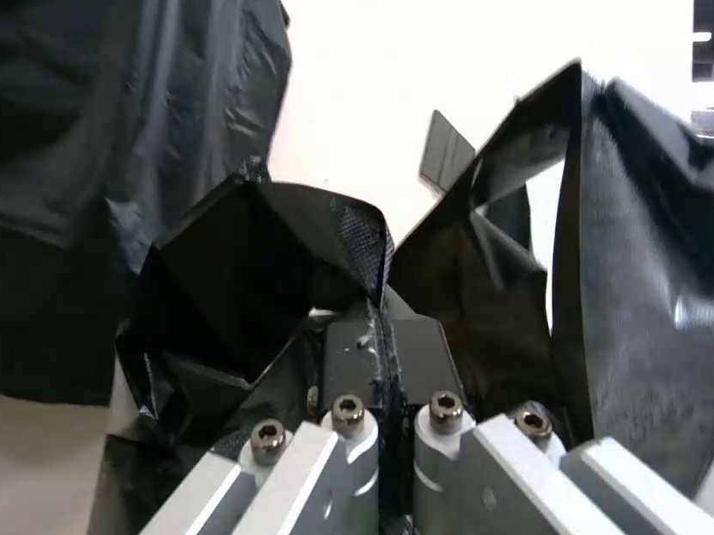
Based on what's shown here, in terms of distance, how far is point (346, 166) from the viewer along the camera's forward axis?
24.18 inches

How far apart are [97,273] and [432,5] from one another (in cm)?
59.7

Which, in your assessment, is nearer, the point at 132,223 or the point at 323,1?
the point at 132,223

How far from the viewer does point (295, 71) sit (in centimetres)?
52.8

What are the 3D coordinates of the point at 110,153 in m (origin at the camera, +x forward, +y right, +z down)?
(0.289, -0.174, -0.061)

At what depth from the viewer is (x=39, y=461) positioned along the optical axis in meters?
0.371

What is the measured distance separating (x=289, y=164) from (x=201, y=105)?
199 mm

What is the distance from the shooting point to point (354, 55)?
0.592 m

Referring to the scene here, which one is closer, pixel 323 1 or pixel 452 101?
pixel 323 1

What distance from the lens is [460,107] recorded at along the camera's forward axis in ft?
2.670

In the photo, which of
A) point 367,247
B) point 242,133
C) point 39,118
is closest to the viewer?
point 367,247

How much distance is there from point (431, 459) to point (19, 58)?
333mm

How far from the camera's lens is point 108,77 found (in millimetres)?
286

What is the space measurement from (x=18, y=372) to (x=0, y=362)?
1.2cm

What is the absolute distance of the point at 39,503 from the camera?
378 mm

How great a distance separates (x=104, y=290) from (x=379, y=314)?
24.4cm

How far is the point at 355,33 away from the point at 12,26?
0.408 meters

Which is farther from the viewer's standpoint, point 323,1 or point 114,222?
point 323,1

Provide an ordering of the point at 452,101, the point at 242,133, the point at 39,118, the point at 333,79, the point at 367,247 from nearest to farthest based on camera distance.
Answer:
the point at 367,247, the point at 39,118, the point at 242,133, the point at 333,79, the point at 452,101

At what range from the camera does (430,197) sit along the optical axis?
2.621 ft

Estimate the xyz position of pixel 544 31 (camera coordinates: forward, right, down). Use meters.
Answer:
(1.008, 0.444, -0.419)

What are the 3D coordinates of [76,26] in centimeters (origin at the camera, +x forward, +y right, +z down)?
(28.0, -19.2, -12.4)

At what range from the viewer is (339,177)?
60.5 centimetres
